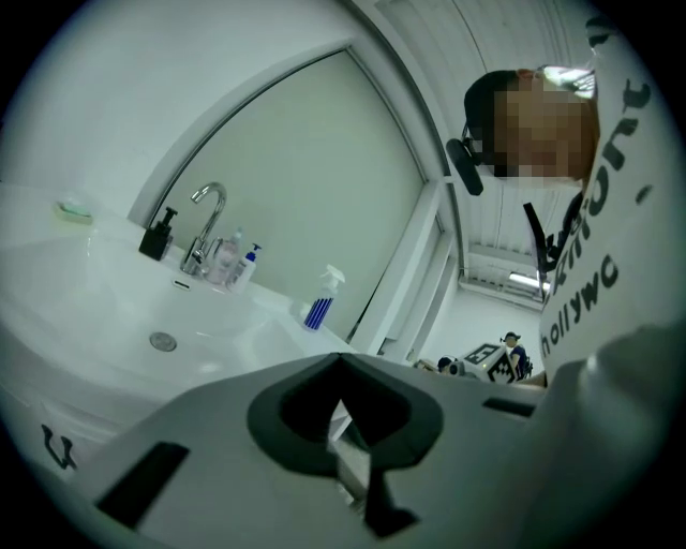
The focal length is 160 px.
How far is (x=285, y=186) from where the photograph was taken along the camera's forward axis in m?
0.73

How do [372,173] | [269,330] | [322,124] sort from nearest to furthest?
[269,330]
[322,124]
[372,173]

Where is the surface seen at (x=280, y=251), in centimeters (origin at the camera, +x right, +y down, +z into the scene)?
(-31.8, -10.8, 81.2)

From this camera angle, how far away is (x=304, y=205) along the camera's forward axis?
2.734 ft

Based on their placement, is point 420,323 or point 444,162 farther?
point 420,323

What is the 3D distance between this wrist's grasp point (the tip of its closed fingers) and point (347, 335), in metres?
1.40

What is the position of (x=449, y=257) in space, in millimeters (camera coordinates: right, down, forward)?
(2129, -278, 2828)

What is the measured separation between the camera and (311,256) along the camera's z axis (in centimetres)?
94.8

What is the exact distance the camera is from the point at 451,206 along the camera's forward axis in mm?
1964

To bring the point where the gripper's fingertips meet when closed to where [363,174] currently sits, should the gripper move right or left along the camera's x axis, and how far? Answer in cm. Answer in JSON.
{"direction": "right", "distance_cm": 15.4}

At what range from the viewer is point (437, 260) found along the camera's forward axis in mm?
2225

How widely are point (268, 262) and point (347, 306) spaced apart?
738 millimetres

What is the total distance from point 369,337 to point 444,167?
82.45 inches

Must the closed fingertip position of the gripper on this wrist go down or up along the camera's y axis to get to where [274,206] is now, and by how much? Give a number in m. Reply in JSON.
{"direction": "up", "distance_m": 0.376}

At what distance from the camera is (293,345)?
1.352 feet

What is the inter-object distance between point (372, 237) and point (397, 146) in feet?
2.97

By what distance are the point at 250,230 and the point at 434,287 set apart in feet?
7.51

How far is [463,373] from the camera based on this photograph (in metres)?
0.20

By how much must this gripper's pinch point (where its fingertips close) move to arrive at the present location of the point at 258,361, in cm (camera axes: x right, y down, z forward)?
(-24.3, 20.4, 28.8)

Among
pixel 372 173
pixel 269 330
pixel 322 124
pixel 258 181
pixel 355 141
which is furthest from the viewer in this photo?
pixel 372 173

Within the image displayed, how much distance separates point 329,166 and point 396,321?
71.66 inches

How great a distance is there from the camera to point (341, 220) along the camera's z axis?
1.02m

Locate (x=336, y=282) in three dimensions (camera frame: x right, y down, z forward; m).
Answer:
(-0.019, 0.039, 0.599)

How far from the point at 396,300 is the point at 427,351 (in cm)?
234.0

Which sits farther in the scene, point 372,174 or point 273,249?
point 372,174

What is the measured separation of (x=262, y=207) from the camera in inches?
27.20

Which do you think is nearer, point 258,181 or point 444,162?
point 258,181
